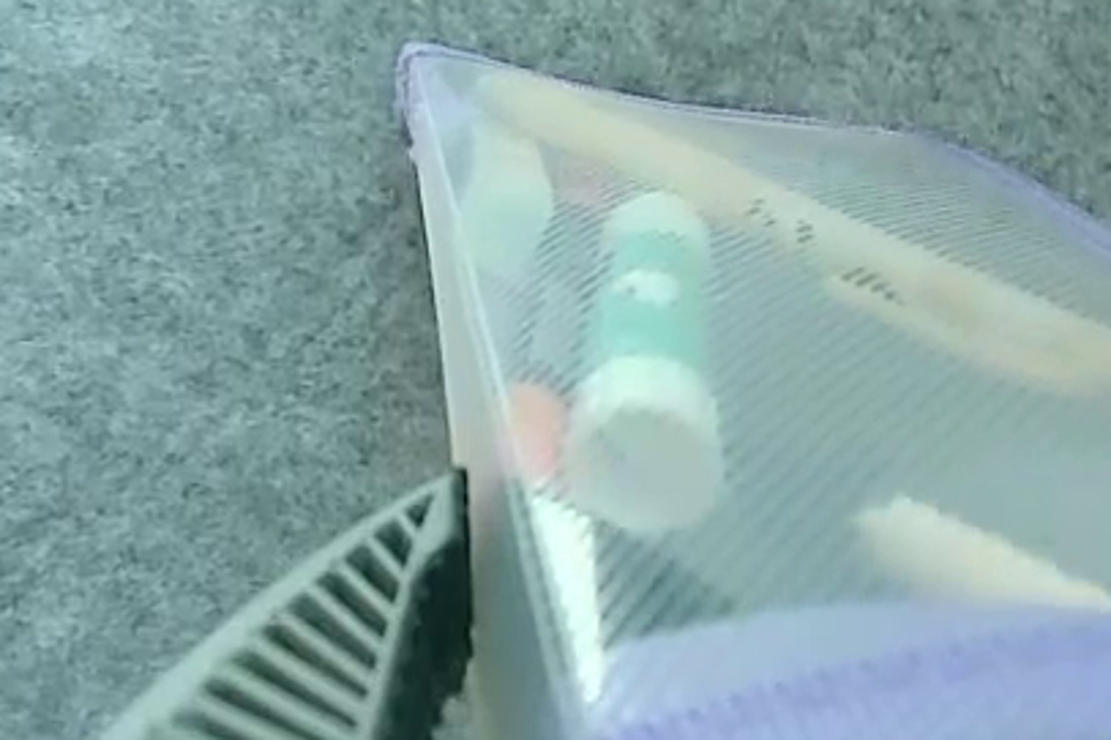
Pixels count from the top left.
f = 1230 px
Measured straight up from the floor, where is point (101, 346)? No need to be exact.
0 cm

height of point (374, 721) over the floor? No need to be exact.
16 cm

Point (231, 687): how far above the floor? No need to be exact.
16 cm

